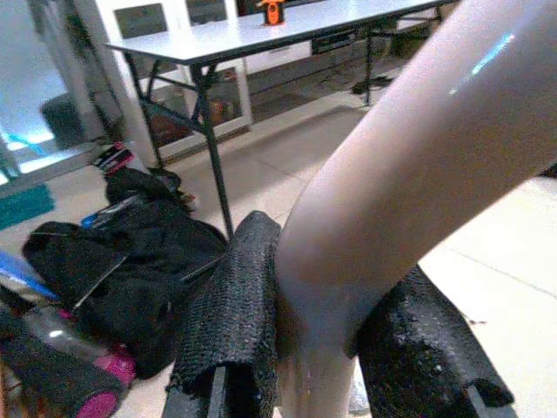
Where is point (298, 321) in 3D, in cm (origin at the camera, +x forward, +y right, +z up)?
(6.7, 0.4, -2.2)

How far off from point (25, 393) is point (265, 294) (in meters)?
0.976

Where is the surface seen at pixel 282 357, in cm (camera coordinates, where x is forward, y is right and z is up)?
(7.5, 0.1, -3.2)

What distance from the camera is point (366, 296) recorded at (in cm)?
6.2

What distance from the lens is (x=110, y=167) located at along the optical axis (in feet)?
4.129

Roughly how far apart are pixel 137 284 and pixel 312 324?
84.2cm

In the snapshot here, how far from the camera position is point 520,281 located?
1.050 meters

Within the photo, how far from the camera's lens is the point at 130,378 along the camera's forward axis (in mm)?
890

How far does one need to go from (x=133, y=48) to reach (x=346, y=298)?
4.196 feet

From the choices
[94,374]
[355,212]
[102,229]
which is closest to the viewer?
[355,212]

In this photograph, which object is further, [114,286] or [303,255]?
[114,286]

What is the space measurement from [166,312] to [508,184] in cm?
88.3

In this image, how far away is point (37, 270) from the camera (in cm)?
84.5

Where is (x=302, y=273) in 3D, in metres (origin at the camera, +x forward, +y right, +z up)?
(0.062, 0.004, -0.012)

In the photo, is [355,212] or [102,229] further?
[102,229]

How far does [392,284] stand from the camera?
0.062 metres

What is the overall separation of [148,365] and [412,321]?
3.268 feet

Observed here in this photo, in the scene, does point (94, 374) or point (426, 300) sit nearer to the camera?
point (426, 300)

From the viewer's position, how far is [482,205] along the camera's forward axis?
63mm

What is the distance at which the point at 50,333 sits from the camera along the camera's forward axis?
29.95 inches

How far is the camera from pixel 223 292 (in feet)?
0.195

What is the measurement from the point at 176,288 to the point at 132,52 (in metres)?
0.753

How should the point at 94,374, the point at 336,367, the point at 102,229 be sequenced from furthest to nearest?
the point at 102,229
the point at 94,374
the point at 336,367
